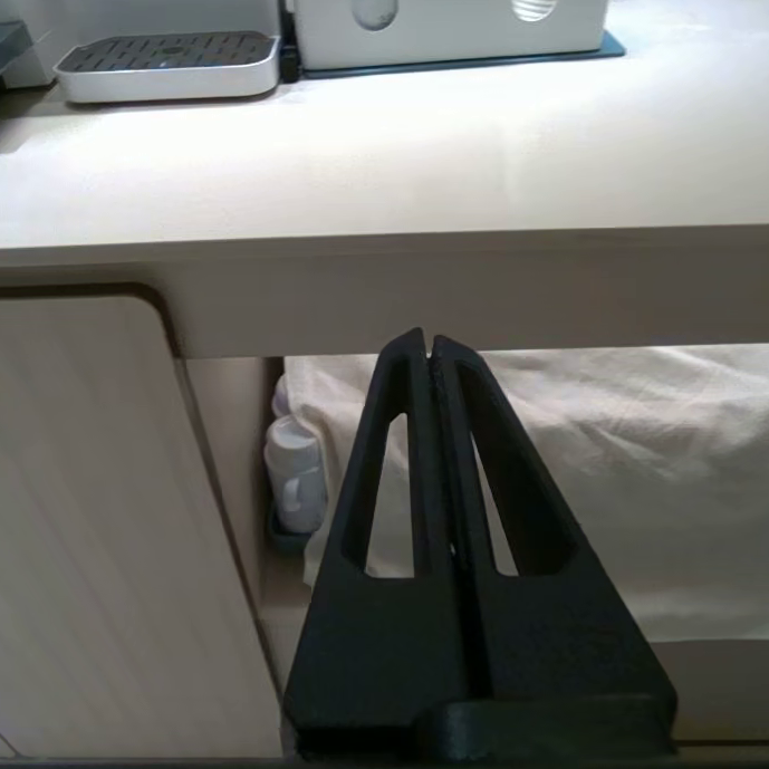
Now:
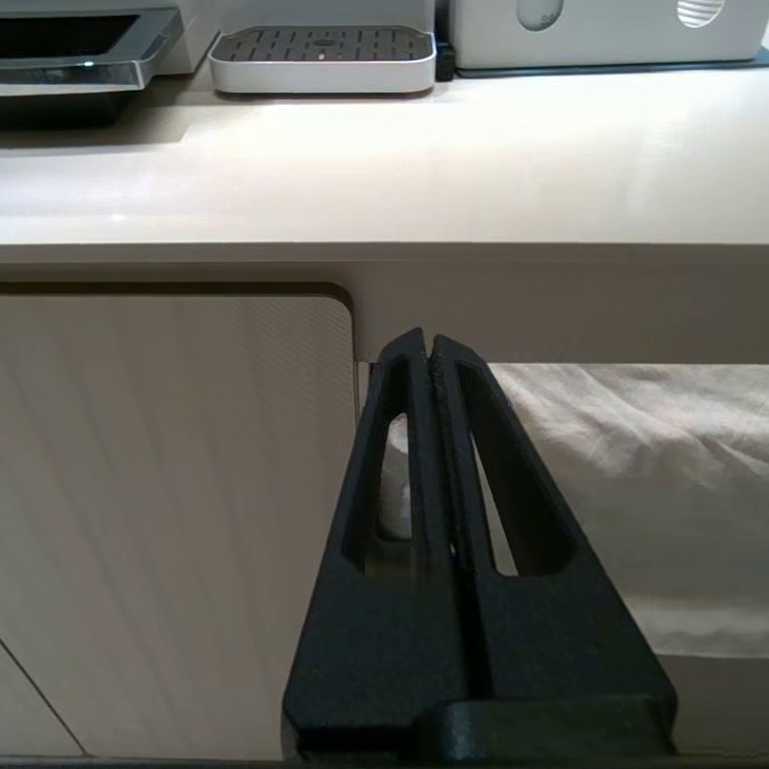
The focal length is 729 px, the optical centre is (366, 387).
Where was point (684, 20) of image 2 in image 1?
[522, 14]
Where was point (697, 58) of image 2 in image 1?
[540, 51]
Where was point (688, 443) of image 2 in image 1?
[566, 430]
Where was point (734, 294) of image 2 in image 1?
[524, 279]
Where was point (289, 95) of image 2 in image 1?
[134, 102]
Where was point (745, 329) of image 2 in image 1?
[545, 314]
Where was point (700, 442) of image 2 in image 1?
[578, 428]
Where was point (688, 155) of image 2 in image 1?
[499, 146]
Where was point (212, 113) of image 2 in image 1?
[57, 122]
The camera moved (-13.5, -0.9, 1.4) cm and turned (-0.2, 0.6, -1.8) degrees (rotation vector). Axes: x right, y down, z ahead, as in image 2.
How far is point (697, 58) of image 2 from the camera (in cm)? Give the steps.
Same point in image 1: (540, 51)
Lens distortion: small
Corrected for the turn = (540, 51) rotated by (0.2, -0.6, 1.8) degrees = (543, 54)
Parallax in x = 543 − 697 = -154 px
Pixels from centre = 543 − 366 = 177 px
Depth = (focal length × move right − pixels from centre × move ahead) ÷ parallax = (729 × (-13.5) − 177 × 1.4) ÷ (-154) = (-9841.5 − 247.8) ÷ (-154) = -10089.3 ÷ (-154) = 65.5 cm
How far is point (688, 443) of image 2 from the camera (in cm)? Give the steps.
Same point in image 1: (566, 430)
Lens distortion: small
Corrected for the turn = (566, 430) rotated by (0.2, -0.6, 1.8) degrees = (556, 433)
Parallax in x = 556 − 688 = -132 px
Pixels from centre = 556 − 366 = 190 px
Depth = (focal length × move right − pixels from centre × move ahead) ÷ parallax = (729 × (-13.5) − 190 × 1.4) ÷ (-132) = (-9841.5 − 266) ÷ (-132) = -10107.5 ÷ (-132) = 76.6 cm
